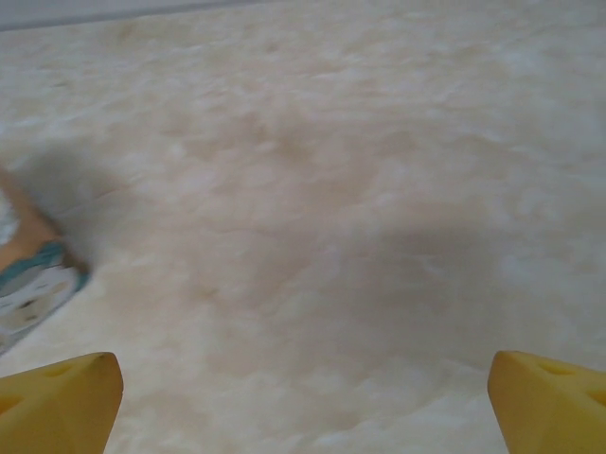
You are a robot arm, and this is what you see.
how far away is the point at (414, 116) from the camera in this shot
Roughly 30.3 cm.

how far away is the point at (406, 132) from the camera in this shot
Roughly 29.6 cm.

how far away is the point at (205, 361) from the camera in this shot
Roughly 22.9 cm.

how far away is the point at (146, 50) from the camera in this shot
Roughly 40.3 cm.

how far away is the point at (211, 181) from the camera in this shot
Roughly 30.0 cm.

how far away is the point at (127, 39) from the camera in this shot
Roughly 42.0 cm.

